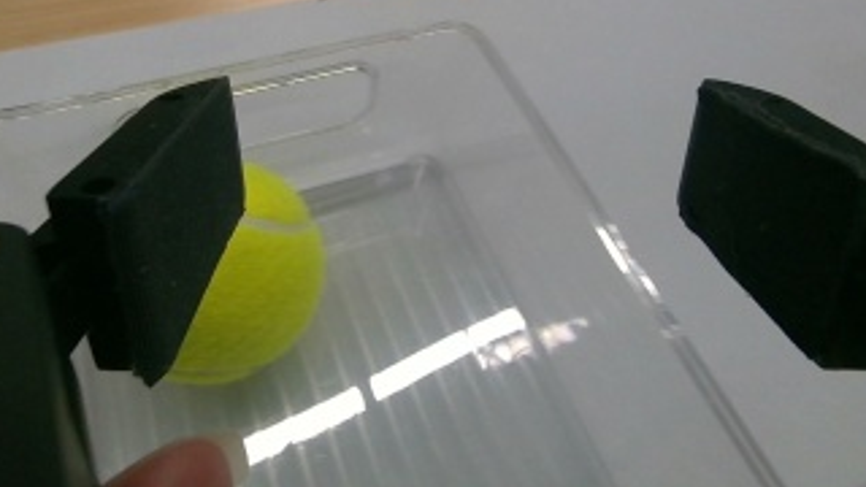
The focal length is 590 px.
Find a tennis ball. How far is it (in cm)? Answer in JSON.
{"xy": [263, 293], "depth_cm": 15.8}
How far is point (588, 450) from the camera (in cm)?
19.6
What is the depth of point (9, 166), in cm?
17.7
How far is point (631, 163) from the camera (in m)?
0.274
